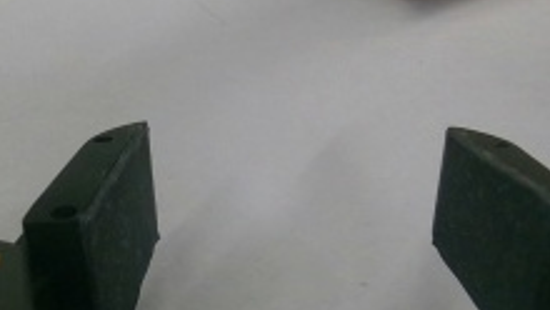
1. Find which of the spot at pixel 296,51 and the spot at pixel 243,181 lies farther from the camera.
spot at pixel 296,51
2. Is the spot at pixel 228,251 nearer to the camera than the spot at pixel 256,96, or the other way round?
spot at pixel 228,251
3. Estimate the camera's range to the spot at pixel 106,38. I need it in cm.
15.3
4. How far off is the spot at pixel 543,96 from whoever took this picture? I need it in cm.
16.2
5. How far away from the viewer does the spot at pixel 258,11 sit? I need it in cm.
16.6
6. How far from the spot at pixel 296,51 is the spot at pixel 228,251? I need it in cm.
6.5
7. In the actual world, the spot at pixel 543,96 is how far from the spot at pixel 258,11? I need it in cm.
8.8
